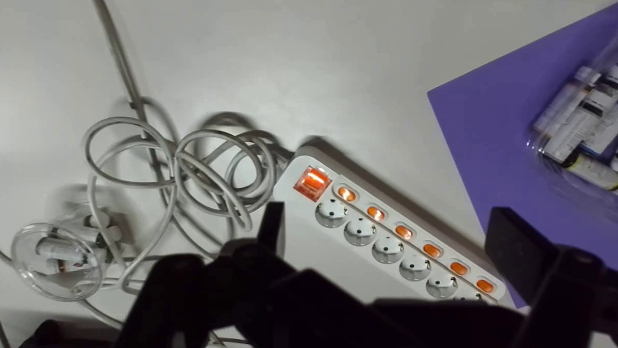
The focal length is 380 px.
[INFO] the surface at column 145, row 79 distance to camera (centimeters): 45.7
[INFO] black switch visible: false
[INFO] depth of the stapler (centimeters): not in view
[INFO] range the surface at column 237, row 176 to the large red main switch @ column 313, row 183 (centimeters): 11.1
[INFO] distance from camera to the surface at column 68, row 202 (centimeters): 53.9
